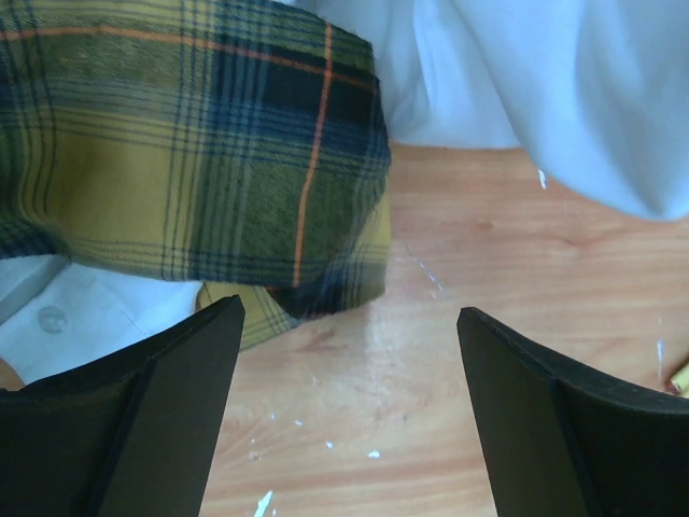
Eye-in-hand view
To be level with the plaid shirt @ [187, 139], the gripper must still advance 3.4 centimetres.
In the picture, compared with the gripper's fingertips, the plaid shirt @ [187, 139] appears higher.
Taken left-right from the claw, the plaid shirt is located 5.3 centimetres left.
